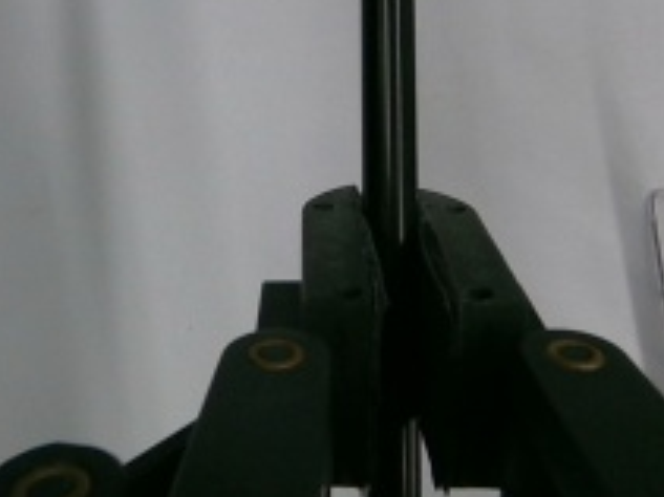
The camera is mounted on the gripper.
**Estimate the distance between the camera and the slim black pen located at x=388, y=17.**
Approximately 0.079 m

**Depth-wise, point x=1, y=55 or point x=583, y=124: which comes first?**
Point x=1, y=55

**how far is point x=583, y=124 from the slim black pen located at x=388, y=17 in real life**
Approximately 0.213 m

